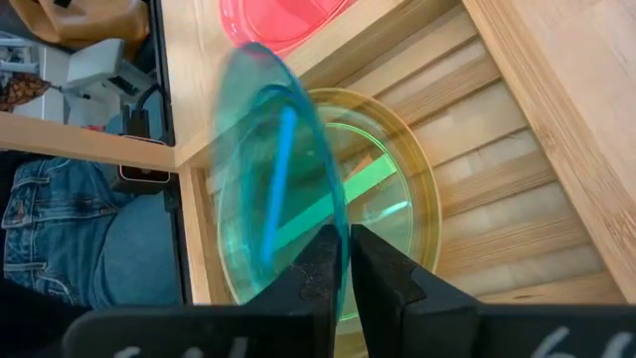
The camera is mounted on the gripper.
nearer item, the surface at x=549, y=47 vs the surface at x=603, y=167 = surface at x=603, y=167
Euclidean distance the small translucent yellow-green plate near x=397, y=199 to the surface at x=603, y=167 (centimetres) = 8.4
more distant of the small translucent yellow-green plate near x=397, y=199 / the surface at x=45, y=111 = surface at x=45, y=111
the surface at x=205, y=156 distance to camera (centimetres) = 25.5
distance from camera to the surface at x=464, y=277 (centimetres) = 15.2
the surface at x=472, y=23 depth from viewpoint (centimetres) = 15.1
